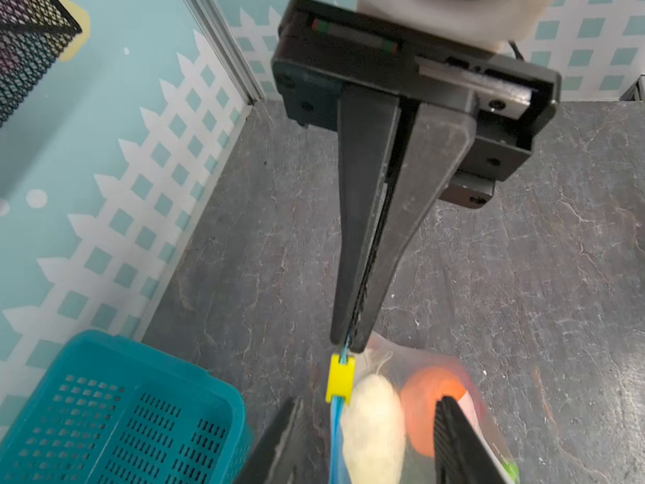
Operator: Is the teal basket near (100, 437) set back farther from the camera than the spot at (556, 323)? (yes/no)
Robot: Yes.
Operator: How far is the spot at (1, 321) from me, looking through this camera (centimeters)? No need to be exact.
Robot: 46 cm.
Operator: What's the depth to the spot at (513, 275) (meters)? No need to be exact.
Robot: 0.44 m.
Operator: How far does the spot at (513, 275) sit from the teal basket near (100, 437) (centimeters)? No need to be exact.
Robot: 57 cm.
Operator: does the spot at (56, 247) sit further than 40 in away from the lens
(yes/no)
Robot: No.
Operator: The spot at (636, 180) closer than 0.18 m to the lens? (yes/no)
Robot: No.
